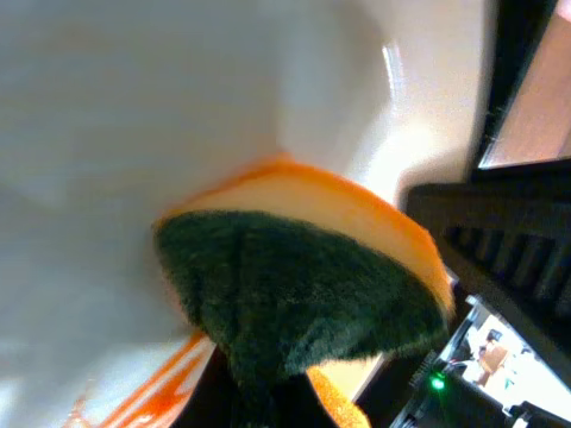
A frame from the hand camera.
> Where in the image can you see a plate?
(55, 131)
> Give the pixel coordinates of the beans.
Not in frame
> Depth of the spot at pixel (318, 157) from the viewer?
About 10.1 centimeters
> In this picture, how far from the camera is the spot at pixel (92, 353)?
About 7.8 centimeters
